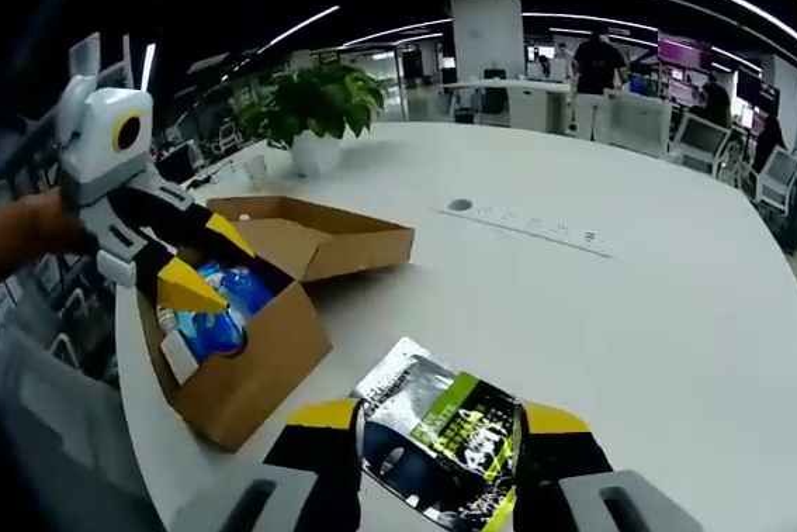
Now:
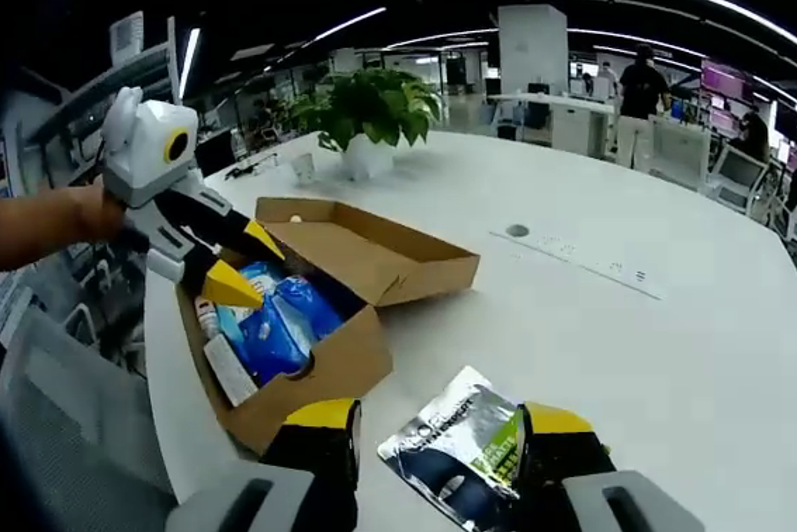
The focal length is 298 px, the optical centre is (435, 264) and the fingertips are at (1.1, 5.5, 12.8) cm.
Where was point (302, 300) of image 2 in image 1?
[243, 287]
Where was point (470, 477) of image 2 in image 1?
[409, 449]
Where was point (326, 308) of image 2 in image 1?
[263, 291]
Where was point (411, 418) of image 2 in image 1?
[348, 393]
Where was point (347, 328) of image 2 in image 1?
[276, 303]
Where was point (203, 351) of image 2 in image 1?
[160, 347]
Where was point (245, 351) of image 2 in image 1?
[198, 344]
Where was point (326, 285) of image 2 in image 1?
[264, 271]
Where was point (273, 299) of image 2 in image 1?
[219, 290]
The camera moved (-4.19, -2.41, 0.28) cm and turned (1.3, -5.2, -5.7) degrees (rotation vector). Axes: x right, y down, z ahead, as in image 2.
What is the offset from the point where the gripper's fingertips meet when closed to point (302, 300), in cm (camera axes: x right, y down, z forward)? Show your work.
In image 1: (243, 287)
Lens distortion: too large to triangulate
Depth ≈ 26.3 cm
Right of the camera ≈ -12.6 cm
Down from the camera ≈ 3.4 cm
From the fingertips = (right, down, depth) - fingertips = (-12.6, 3.4, 26.3) - (1.1, 5.5, 12.8) = (-13.7, -2.1, 13.5) cm
Would closing now pinch that exact spot? no
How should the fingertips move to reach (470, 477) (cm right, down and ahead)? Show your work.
In image 1: (409, 449)
Lens distortion: too large to triangulate
Depth ≈ 18.4 cm
Right of the camera ≈ 2.7 cm
Down from the camera ≈ 16.3 cm
From the fingertips = (right, down, depth) - fingertips = (2.7, 16.3, 18.4) - (1.1, 5.5, 12.8) = (1.6, 10.8, 5.6) cm
Would closing now pinch that exact spot? no
